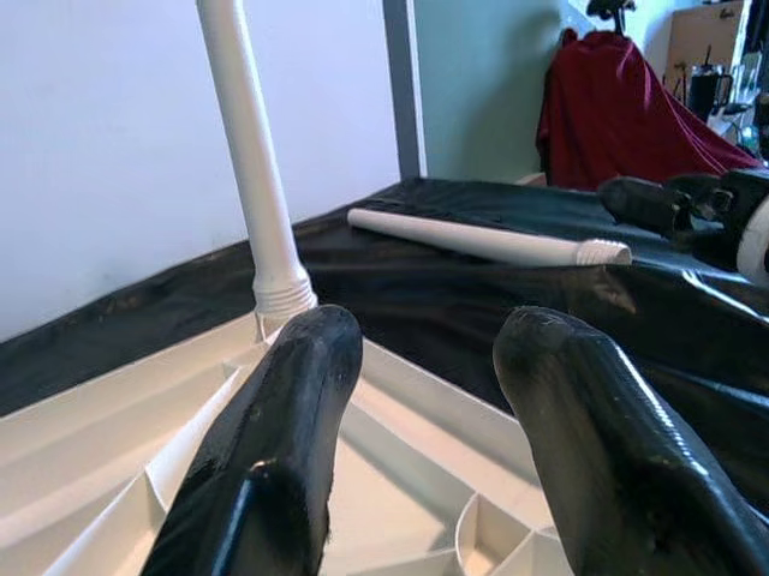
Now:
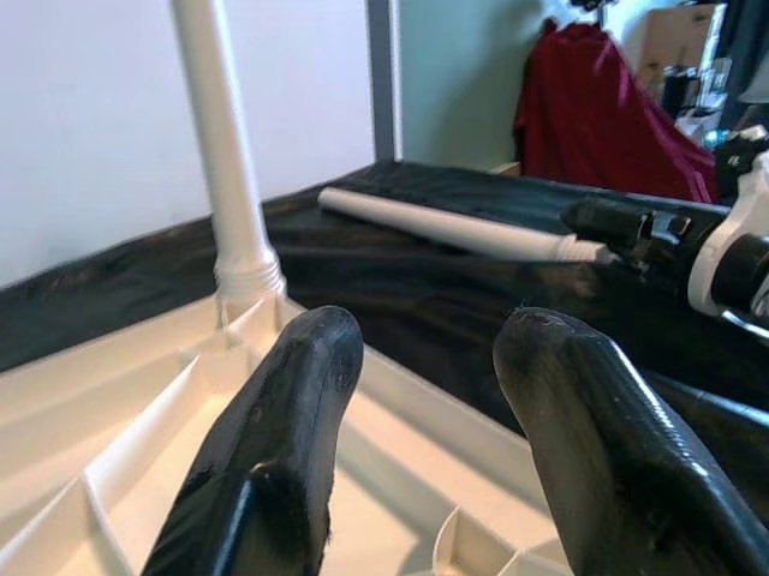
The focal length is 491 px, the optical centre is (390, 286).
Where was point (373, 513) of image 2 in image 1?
[401, 502]
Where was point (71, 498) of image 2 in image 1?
[136, 492]
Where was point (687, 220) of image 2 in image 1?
moved
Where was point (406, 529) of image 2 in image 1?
[433, 518]
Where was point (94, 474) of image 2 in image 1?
[154, 471]
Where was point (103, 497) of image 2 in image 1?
[163, 491]
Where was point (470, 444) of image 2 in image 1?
[490, 439]
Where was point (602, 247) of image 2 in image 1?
[623, 249]
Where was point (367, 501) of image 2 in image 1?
[395, 492]
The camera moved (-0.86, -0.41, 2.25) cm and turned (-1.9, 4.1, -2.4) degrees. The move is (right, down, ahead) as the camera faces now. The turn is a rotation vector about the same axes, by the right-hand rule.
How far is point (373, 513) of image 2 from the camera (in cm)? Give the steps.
In image 1: (401, 502)
Lens distortion: small
Without the rotation = (401, 502) rotated by (1.9, -4.1, 2.4) degrees = (357, 483)
Shift in y = 483 - 513 = -30 px
Pixels from centre = 483 - 286 = 197 px
Depth = (focal length × move down - pixels from centre × move ahead) / shift = (491 × (-0.41) - 197 × 2.25) / (-30) = (-201.31 - 443.25) / (-30) = -644.56 / (-30) = 21.5 cm
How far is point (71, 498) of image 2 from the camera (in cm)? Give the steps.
In image 1: (136, 492)
Lens distortion: small
Without the rotation = (136, 492) rotated by (1.9, -4.1, 2.4) degrees = (85, 469)
Shift in y = 469 - 498 = -29 px
Pixels from centre = 469 - 286 = 183 px
Depth = (focal length × move down - pixels from centre × move ahead) / shift = (491 × (-0.41) - 183 × 2.25) / (-29) = (-201.31 - 411.75) / (-29) = -613.06 / (-29) = 21.1 cm
